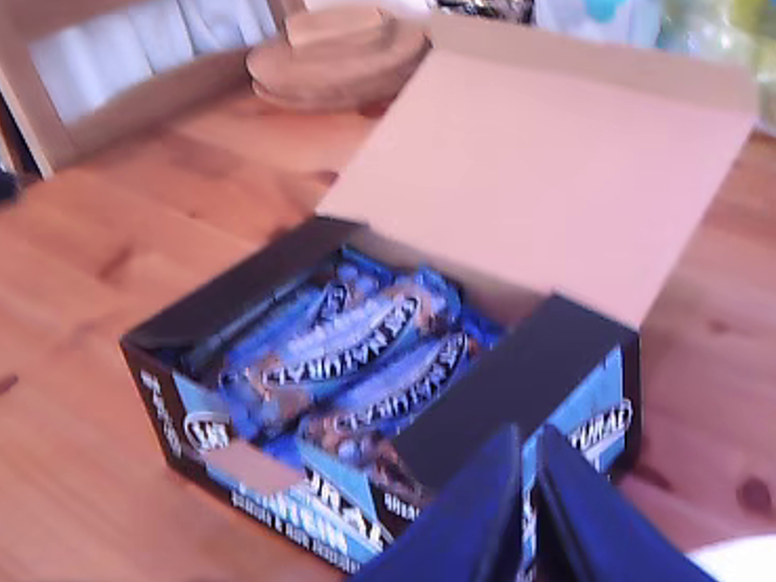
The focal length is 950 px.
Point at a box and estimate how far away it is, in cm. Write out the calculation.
Location: (547, 167)
Edges: (260, 520), (704, 64)
Size in pixels = sqrt((704 - 260)^2 + (520 - 64)^2) = 636 px
True size ≈ 33.6 cm
Distance from the camera = focal length * true size / size in pixels = 950 * 33.6 / 636 = 50.2 cm
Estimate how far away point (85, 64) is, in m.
0.925
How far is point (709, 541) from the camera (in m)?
0.464
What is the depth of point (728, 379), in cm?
55.9
